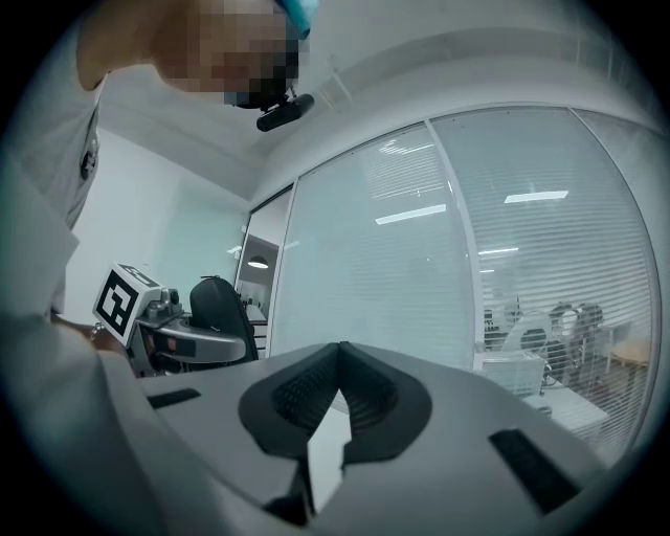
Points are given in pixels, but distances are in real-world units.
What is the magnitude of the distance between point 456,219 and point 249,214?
2062mm

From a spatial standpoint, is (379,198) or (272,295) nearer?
(379,198)

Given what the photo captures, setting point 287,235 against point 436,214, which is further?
point 287,235

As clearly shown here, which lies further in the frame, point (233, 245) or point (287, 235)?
point (233, 245)

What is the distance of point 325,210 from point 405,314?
74.1 centimetres

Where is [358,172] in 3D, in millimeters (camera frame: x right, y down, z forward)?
(129, -569, 878)

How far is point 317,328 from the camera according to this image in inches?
30.58

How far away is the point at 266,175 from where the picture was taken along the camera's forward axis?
5.755 feet

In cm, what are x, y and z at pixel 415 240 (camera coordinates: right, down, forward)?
(31.7, -10.4, 60.4)

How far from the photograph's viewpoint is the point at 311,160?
119.4cm

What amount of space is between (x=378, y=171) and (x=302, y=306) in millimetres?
876

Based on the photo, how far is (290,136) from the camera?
1.753m

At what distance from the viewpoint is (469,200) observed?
19.39 inches

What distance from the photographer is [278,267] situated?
1078 mm

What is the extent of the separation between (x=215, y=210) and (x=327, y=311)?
5.717 ft

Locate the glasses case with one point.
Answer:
(221, 316)

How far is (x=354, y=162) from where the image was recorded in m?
0.918

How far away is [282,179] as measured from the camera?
1417 mm
